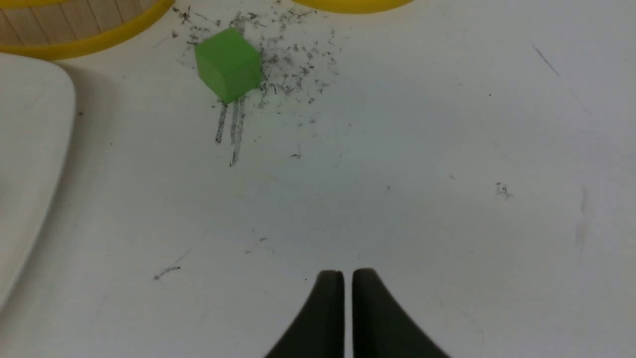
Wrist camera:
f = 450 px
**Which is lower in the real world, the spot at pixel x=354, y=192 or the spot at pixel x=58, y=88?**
The spot at pixel x=354, y=192

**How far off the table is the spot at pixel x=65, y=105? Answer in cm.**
2.3 centimetres

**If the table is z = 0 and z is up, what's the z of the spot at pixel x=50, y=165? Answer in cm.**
1.7 centimetres

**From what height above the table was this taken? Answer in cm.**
28.8 centimetres

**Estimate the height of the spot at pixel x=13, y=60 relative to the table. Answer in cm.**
2.4 centimetres

